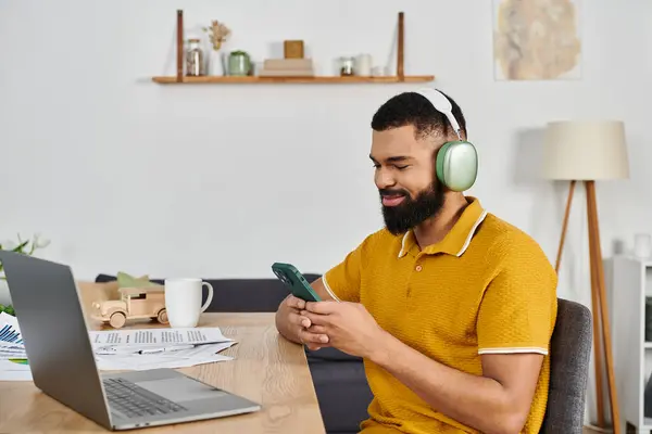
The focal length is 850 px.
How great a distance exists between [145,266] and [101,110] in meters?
0.71

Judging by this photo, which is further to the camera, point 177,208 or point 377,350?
point 177,208

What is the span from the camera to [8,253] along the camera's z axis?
1.22 metres

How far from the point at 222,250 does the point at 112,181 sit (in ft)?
1.85

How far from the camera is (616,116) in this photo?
384 cm

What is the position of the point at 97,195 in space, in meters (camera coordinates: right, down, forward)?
(-1.00, -0.09, 3.73)

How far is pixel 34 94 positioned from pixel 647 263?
2.69 metres

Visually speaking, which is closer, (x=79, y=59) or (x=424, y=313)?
(x=424, y=313)

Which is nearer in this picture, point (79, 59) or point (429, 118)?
point (429, 118)

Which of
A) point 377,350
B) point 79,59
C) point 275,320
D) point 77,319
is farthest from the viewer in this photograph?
point 79,59

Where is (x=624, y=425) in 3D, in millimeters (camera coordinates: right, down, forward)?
(1302, 913, 3717)

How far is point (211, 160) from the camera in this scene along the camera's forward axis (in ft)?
12.4

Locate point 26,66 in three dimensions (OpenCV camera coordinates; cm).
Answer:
(-129, -65, 368)

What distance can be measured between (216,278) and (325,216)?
56 cm

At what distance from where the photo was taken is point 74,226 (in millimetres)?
3732

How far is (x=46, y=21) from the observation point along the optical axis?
367 centimetres

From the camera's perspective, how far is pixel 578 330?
1403 millimetres

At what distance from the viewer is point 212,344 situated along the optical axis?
1.72 meters

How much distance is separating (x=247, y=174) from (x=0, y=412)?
263 centimetres

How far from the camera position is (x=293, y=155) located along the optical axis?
3.78 metres

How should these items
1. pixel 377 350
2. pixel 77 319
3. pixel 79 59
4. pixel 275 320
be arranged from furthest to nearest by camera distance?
pixel 79 59 → pixel 275 320 → pixel 377 350 → pixel 77 319

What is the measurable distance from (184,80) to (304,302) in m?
2.35

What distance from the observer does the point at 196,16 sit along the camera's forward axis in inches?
146
